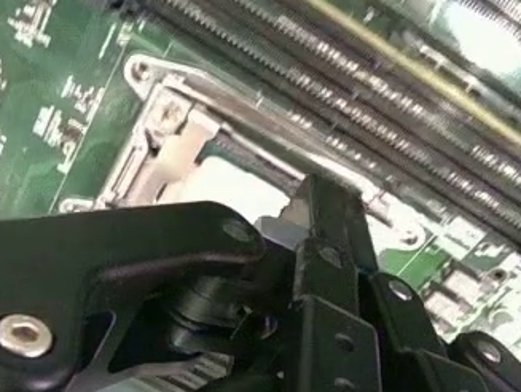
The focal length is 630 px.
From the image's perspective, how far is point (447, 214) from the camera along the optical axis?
192mm

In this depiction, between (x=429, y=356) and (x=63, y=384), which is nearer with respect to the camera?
(x=63, y=384)

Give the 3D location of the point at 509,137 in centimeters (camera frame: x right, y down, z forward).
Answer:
(7.0, -1.6, 17.6)

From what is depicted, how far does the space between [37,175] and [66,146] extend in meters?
0.017

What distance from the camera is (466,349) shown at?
0.114 meters

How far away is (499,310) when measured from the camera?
0.205 metres

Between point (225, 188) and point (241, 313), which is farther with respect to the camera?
point (225, 188)

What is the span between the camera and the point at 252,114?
7.29 inches

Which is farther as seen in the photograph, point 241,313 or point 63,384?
point 241,313

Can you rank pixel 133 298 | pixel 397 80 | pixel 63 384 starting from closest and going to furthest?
pixel 63 384, pixel 133 298, pixel 397 80

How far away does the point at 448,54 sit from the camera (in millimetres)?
169

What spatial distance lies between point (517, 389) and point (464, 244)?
0.306 feet

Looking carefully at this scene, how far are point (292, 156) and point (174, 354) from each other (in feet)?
0.310

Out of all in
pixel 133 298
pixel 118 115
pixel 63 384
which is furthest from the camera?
pixel 118 115

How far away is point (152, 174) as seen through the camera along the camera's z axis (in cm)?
19.4

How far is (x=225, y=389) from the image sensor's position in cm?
8.2

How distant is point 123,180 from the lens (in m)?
0.197

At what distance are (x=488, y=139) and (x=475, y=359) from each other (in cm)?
8.4

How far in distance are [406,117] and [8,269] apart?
12.7cm

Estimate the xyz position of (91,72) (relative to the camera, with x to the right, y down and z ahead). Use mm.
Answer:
(-49, -36, 189)

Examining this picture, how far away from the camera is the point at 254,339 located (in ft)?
0.363

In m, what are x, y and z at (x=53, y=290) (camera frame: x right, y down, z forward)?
(-0.026, 0.012, 0.079)

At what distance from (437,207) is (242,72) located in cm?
7.1
